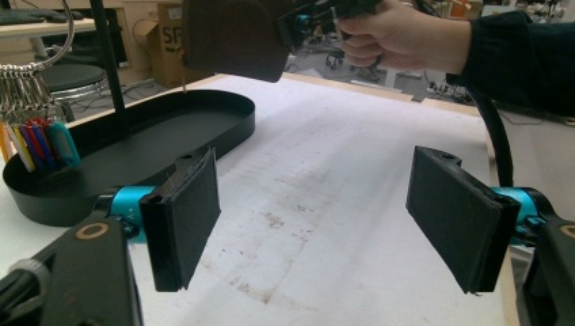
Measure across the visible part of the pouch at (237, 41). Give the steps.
Actual span ≈ 9.3 cm
Opposite edges: (182, 41), (282, 41)
Span in the image = 282 - 182 = 100 px
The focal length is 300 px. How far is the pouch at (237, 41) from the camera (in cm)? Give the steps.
Distance = focal length × actual span / span in the image = 300 × 9.3 / 100 = 27.9 cm
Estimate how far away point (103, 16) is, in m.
0.317
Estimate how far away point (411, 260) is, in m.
0.230
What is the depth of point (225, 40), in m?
0.255
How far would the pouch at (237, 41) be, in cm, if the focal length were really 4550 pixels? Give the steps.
Distance = focal length × actual span / span in the image = 4550 × 9.3 / 100 = 423.1 cm
